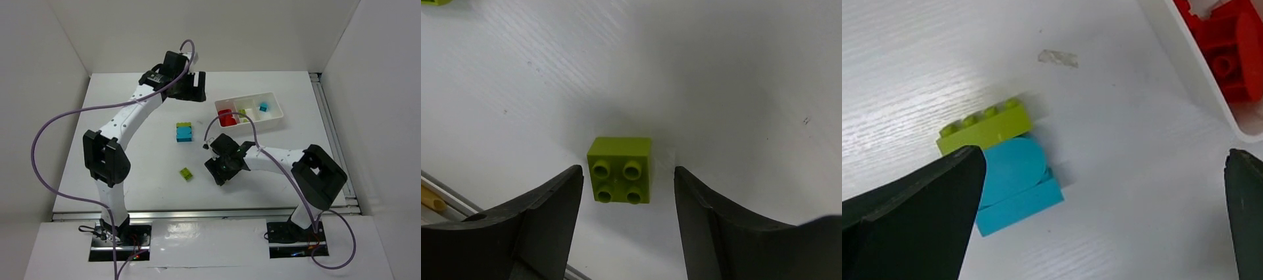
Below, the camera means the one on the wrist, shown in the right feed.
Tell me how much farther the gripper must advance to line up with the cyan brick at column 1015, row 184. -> 7.7 cm
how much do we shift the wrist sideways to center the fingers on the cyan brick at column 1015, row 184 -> left 6.5 cm
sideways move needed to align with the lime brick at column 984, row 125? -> left 8.5 cm
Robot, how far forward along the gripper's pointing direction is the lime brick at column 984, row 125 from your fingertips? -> 10.5 cm
